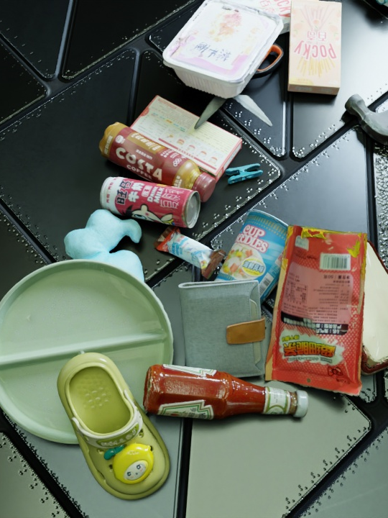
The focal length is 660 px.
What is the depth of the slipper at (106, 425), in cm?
77.7
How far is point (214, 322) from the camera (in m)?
0.823
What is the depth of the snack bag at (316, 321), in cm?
84.0
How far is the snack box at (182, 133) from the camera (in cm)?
100.6
